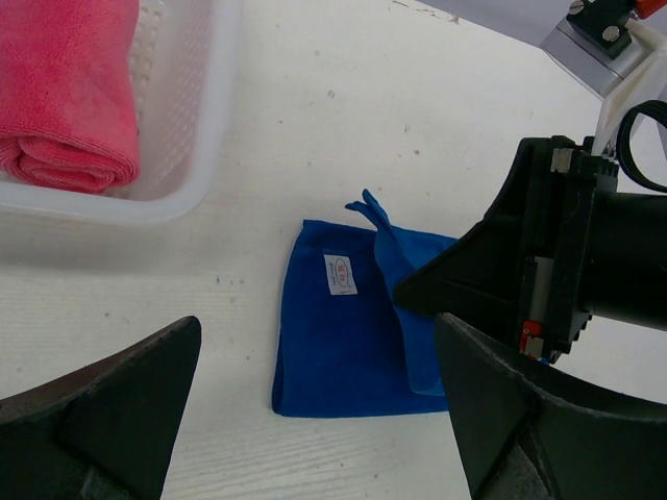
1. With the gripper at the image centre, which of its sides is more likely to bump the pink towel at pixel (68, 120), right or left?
left
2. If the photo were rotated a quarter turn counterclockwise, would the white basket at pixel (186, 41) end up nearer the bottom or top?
bottom
